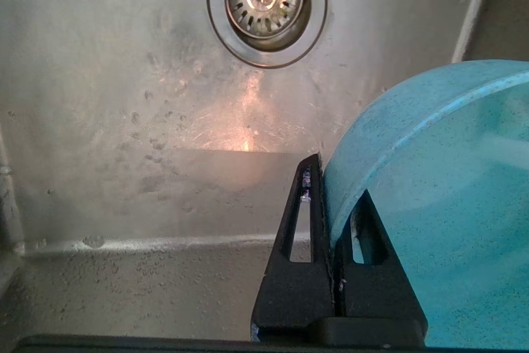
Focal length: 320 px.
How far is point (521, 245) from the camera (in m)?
0.17
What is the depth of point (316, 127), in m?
0.37
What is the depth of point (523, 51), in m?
0.32
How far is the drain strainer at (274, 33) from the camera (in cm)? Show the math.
Actual size ≈ 10.2 cm
Edges: (217, 33), (320, 33)
Apparent size = 320 - 217 = 103 px
Depth = focal length × actual size / apparent size = 320 × 10.2 / 103 = 31.7 cm
